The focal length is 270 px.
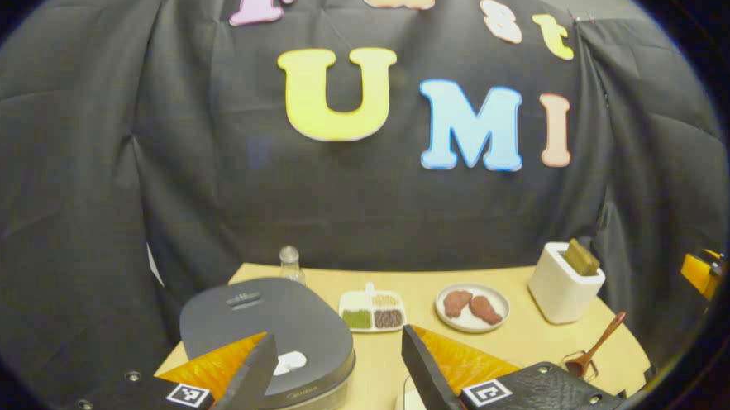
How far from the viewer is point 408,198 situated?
82.4 cm

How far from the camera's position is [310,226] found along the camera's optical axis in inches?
31.86

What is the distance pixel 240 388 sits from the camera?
0.247ft

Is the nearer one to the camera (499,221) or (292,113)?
(292,113)

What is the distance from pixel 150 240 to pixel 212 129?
0.534 meters

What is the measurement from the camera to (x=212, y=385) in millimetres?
70

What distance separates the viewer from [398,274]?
0.837 m

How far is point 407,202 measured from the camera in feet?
2.713

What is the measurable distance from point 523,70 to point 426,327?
968 mm

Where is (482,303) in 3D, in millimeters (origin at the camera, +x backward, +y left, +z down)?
(-639, -334, 308)

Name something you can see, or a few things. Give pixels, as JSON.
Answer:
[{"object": "closed dark-grey rice cooker", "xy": [278, 311]}]

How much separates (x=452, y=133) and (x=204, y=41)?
916 mm

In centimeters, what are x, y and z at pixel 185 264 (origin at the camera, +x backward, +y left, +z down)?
(-78.6, 65.5, 24.7)

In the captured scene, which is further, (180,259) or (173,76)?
(180,259)

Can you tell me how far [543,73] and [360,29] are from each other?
26.41 inches

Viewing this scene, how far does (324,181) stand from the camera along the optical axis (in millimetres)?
780

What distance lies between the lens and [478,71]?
0.708 metres
